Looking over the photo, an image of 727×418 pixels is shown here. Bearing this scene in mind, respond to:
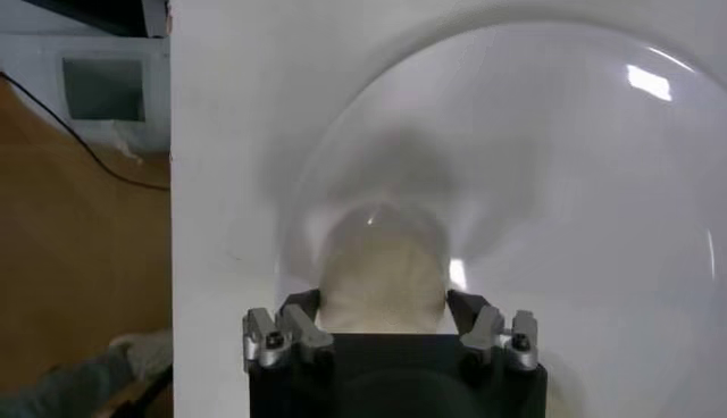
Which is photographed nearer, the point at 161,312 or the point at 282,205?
the point at 282,205

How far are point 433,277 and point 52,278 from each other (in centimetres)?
122.7

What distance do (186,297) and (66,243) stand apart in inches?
40.99

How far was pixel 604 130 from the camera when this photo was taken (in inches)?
9.39

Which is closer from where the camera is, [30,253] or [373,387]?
[373,387]

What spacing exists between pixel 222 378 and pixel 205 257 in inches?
3.46

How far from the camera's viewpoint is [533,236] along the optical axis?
0.823 feet

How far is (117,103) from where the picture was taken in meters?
0.784

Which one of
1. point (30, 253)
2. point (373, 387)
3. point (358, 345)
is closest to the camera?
point (373, 387)

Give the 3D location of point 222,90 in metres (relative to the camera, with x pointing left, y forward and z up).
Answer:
(0.100, 0.256, 0.084)

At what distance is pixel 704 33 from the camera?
24.3cm

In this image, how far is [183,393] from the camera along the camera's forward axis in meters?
0.268

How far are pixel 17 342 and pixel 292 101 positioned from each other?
130.5 cm

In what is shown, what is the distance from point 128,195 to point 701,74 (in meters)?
1.156

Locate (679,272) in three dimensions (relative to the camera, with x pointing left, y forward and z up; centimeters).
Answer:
(-20.9, 25.0, -3.9)

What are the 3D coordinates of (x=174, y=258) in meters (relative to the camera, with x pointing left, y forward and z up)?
(0.135, 0.262, -0.031)

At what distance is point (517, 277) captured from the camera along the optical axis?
25.4 centimetres

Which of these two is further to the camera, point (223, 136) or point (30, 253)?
point (30, 253)

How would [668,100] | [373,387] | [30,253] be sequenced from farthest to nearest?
[30,253] → [668,100] → [373,387]

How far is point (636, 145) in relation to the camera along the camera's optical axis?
238 mm

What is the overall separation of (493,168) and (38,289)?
130.2 centimetres

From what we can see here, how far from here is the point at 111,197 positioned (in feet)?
3.327

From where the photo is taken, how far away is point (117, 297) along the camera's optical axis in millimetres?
1038
